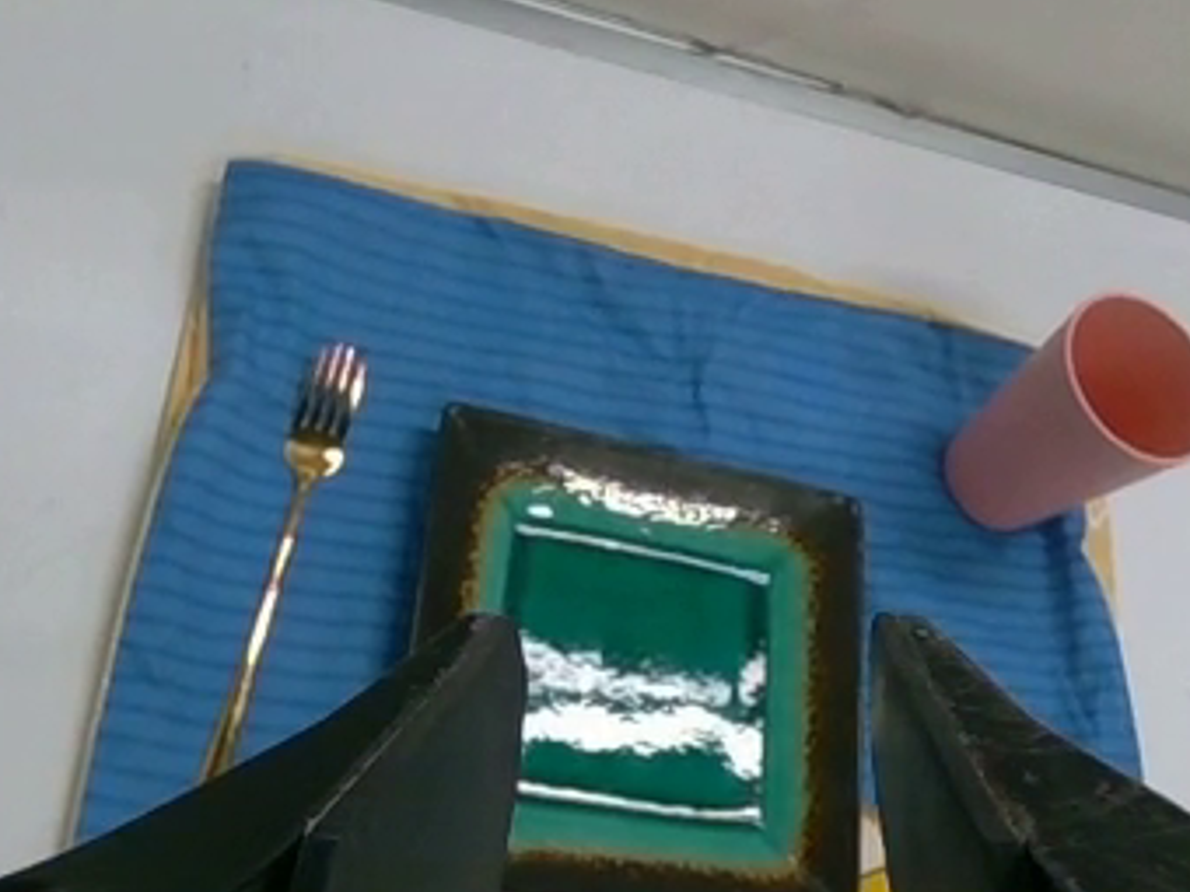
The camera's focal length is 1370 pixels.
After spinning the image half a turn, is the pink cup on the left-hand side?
yes
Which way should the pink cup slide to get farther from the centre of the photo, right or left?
right
